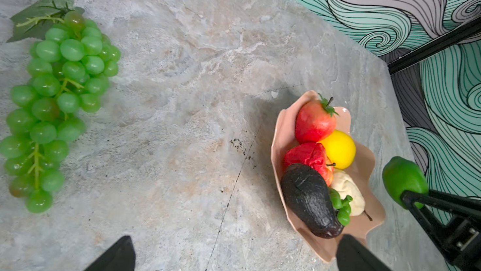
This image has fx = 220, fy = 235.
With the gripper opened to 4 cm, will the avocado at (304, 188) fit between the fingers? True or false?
False
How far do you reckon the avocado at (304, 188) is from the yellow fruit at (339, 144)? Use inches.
5 in
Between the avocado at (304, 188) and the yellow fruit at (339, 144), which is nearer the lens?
The avocado
